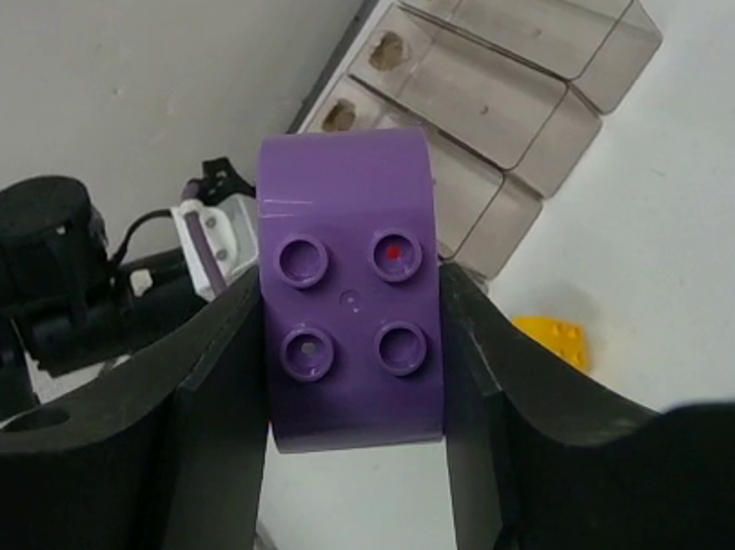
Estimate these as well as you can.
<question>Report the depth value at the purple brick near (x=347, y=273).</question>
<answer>Approximately 12.7 centimetres.</answer>
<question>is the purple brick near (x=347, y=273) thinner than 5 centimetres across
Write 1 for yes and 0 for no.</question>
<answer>1</answer>
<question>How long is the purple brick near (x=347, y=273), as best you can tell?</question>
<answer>Approximately 5.8 centimetres.</answer>
